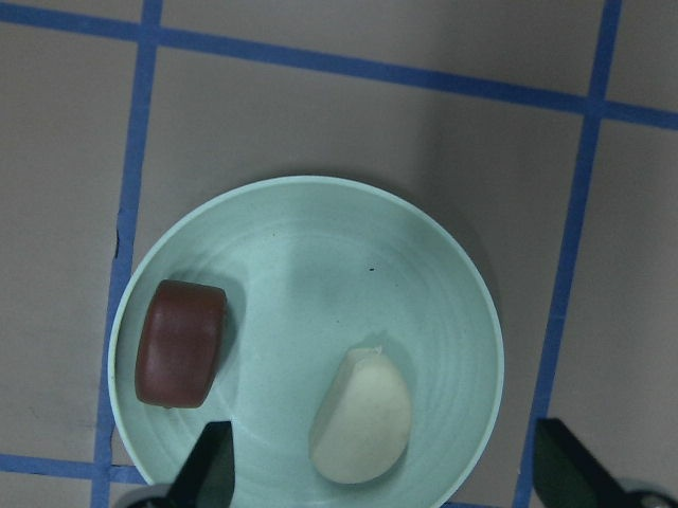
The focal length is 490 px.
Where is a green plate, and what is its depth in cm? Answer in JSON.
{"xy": [328, 265], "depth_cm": 26.5}
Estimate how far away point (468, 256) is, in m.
0.271
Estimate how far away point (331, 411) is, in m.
0.247
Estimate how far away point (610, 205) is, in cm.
27.3
